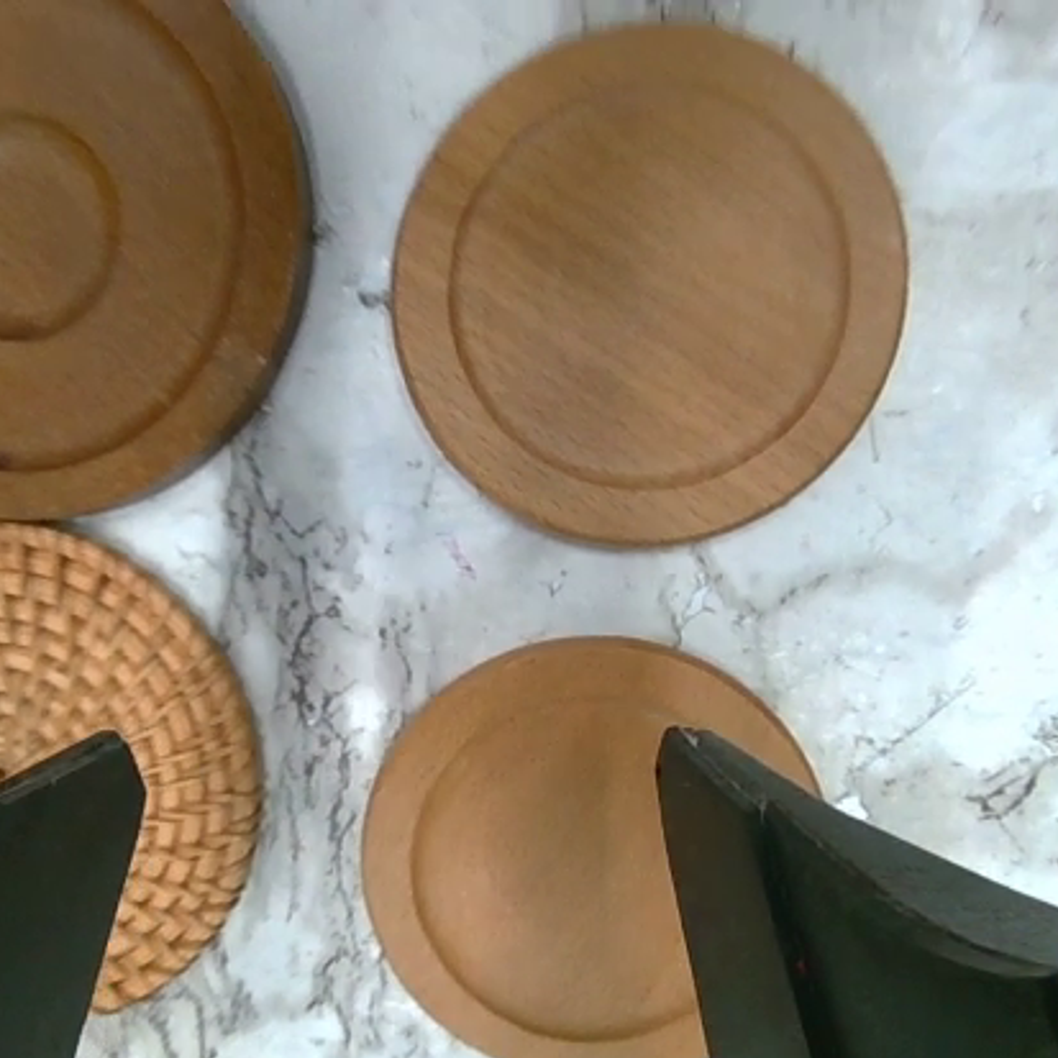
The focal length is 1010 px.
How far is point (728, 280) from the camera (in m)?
0.175
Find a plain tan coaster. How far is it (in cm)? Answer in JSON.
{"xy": [654, 254], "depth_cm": 17.6}
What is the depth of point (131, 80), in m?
0.177
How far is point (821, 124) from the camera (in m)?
0.169
